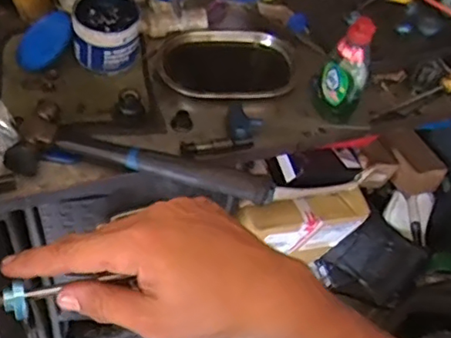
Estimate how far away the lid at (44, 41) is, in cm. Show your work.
Edges: (70, 16), (20, 66)
Actual size ≈ 10.8 cm
Size in pixels = √((70 - 20)² + (66 - 16)²) = 71 px
Focal length ≈ 570 px
Depth = focal length · actual size / size in pixels = 570 · 10.8 / 71 = 86.7 cm
